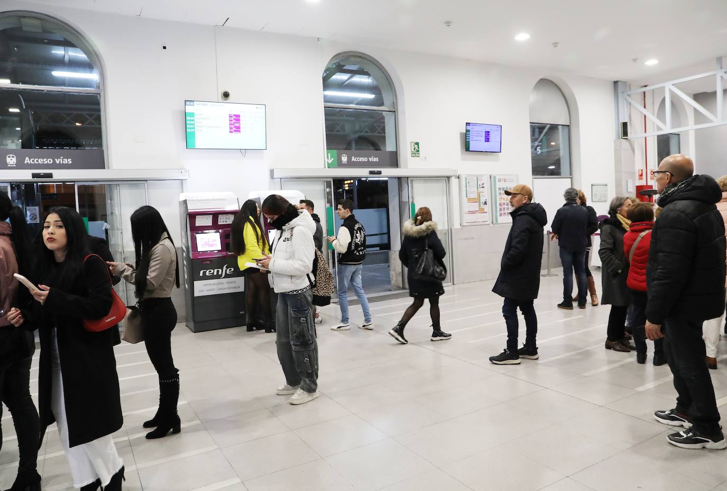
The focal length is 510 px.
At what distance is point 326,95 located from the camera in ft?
26.1

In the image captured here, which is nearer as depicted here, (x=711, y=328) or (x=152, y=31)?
(x=711, y=328)

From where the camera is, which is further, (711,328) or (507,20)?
(507,20)

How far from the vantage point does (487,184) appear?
9289 millimetres

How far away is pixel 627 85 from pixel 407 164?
20.4ft

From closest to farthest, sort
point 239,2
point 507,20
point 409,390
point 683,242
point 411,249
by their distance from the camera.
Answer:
point 683,242 < point 409,390 < point 411,249 < point 239,2 < point 507,20

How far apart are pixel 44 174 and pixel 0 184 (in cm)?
54

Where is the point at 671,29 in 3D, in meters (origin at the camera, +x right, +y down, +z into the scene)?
(4.89, -3.43, 8.11)

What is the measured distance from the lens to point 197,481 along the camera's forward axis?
2551 mm

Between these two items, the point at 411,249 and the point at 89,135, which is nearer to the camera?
the point at 411,249

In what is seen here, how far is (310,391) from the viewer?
11.9ft

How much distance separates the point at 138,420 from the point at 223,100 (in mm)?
4652

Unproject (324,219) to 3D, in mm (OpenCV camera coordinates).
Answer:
(-593, -386, 7668)

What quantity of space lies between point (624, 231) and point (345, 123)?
489 centimetres

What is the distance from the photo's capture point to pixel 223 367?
4.51m

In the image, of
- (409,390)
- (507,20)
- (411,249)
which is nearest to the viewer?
(409,390)

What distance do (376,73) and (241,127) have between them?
278 cm

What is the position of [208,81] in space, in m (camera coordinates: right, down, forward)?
(-2.06, -2.18, 6.77)

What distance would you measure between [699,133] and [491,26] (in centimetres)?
854

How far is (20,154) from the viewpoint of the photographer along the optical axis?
5832 millimetres

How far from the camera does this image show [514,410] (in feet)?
10.8

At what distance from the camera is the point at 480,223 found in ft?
30.3

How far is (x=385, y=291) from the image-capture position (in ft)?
27.6
